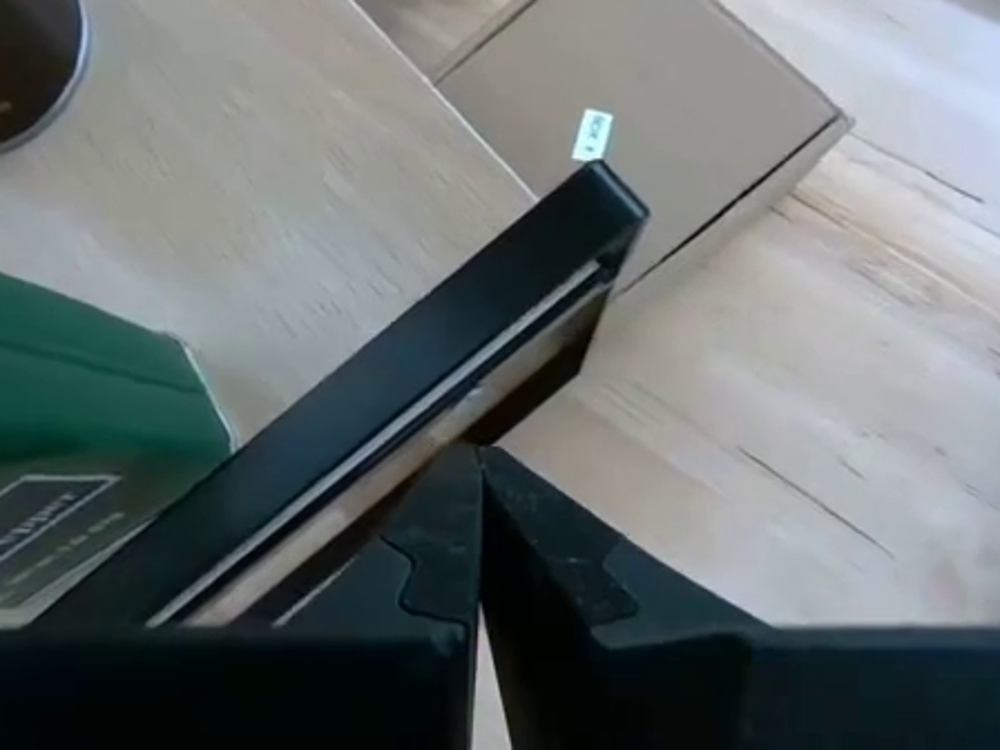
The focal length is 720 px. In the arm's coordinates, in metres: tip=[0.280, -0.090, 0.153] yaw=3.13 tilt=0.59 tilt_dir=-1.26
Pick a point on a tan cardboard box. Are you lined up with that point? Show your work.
Tan cardboard box: pixel (614, 43)
Going straight down, the gripper lands at: (530, 488)
Offset right in the image ≈ 0.033 m
Offset up in the image ≈ 0.143 m
Image right, in the arm's axes = (cos(yaw), sin(yaw)) = (cos(3.13), sin(3.13)) = (-1.000, 0.012)
Image up, in the arm's axes = (-sin(yaw), cos(yaw)) = (-0.012, -1.000)
Move = offset right × image right + offset up × image up = 0.033 × (-1.000, 0.012) + 0.143 × (-0.012, -1.000) = (-0.035, -0.143) m
Goal = tip + move = (0.280, -0.090) + (-0.035, -0.143) = (0.245, -0.233) m
Length of the move = √((-0.035)² + (-0.143)²) = 0.147 m
Lined up (within 0.02 m)? 0.147 ≥ 0.02, so no
